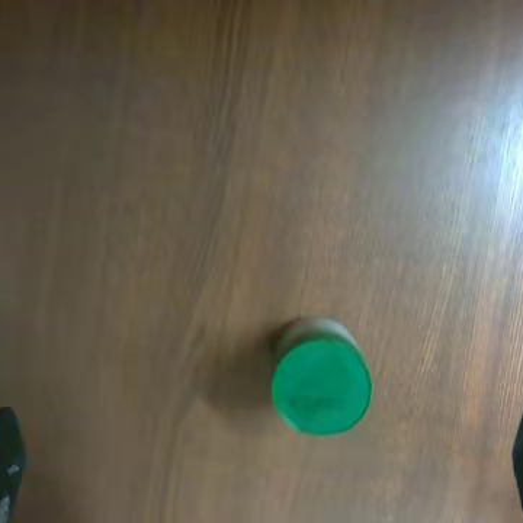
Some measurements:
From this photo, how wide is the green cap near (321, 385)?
6 cm

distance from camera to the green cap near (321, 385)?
31 cm

